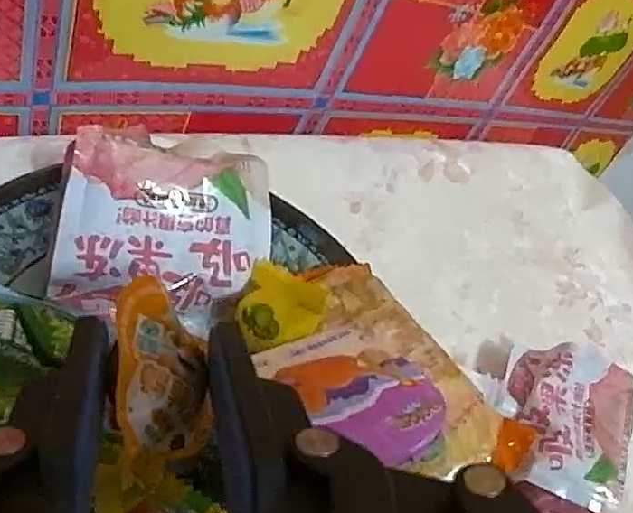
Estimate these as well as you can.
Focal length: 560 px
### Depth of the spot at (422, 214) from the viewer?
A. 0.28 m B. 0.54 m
A

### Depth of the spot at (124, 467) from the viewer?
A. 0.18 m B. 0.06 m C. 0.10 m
C

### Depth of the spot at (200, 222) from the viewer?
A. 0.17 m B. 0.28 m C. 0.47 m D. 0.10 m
A

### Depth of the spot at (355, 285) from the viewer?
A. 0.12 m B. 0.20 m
B

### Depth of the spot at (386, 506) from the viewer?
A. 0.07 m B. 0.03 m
A

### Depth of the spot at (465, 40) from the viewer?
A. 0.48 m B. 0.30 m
B

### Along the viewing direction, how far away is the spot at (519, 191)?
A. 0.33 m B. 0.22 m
A

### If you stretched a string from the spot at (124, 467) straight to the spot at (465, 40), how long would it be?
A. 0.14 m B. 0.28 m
B

